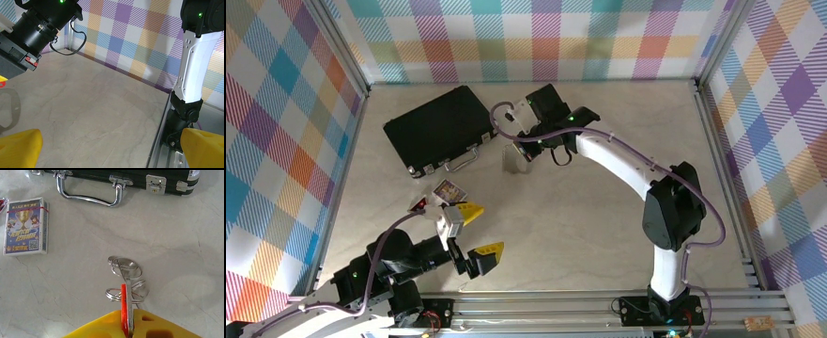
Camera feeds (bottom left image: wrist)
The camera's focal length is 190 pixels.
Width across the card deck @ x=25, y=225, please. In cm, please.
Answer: 6.3
